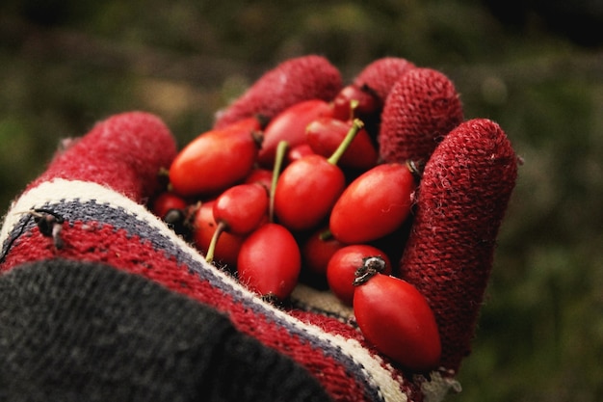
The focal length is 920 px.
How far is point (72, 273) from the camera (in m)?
0.165
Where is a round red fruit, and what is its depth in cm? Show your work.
Pixel: (216, 159)
Edge pixels: (172, 187), (259, 127)
Apparent size = sqrt((259 - 172)^2 + (187 - 127)^2) = 106 px
True size ≈ 2.4 cm
Distance from the camera = focal length * true size / apparent size = 920 * 2.4 / 106 = 20.8 cm
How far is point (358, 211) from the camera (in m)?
0.191
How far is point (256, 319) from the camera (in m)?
0.171
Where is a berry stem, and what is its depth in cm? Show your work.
Pixel: (275, 176)
Edge pixels: (269, 221), (282, 141)
Apparent size = sqrt((282 - 269)^2 + (221 - 141)^2) = 81 px
True size ≈ 1.9 cm
Distance from the camera = focal length * true size / apparent size = 920 * 1.9 / 81 = 21.6 cm
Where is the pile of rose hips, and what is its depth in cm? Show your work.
Pixel: (308, 214)
Edge pixels: (204, 133), (439, 339)
Apparent size = sqrt((439 - 204)^2 + (339 - 133)^2) = 313 px
True size ≈ 6.8 cm
Distance from the camera = focal length * true size / apparent size = 920 * 6.8 / 313 = 20.0 cm
